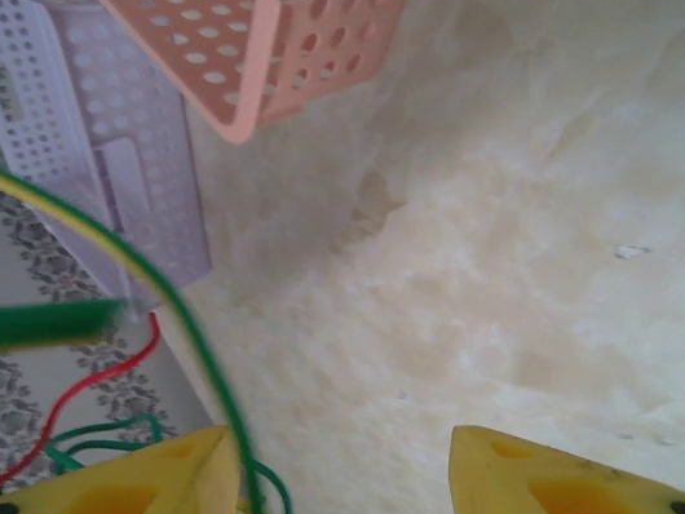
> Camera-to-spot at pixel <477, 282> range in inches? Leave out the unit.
9.5
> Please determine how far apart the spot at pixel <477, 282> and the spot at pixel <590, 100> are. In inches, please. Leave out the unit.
3.8
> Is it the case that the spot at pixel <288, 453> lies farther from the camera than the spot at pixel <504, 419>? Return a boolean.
True
